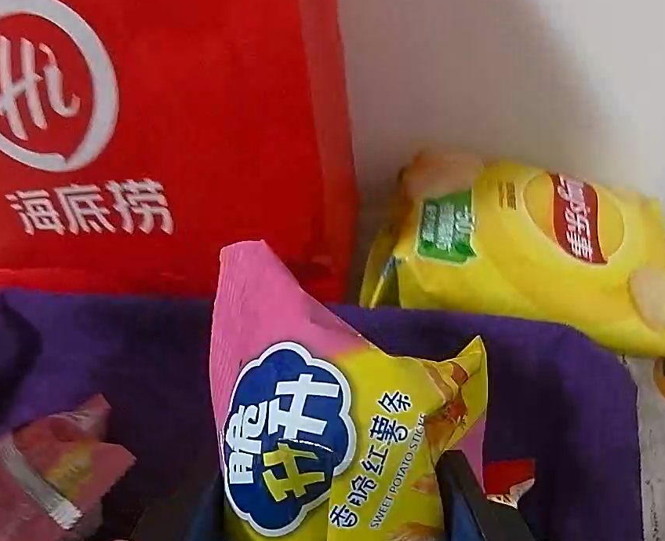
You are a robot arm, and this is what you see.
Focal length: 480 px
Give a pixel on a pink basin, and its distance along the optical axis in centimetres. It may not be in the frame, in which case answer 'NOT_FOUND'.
NOT_FOUND
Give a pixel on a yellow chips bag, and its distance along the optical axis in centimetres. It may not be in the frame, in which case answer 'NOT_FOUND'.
(x=544, y=257), 21.9 centimeters
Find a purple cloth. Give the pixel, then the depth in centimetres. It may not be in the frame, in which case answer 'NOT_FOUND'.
(x=568, y=398), 18.1 centimeters
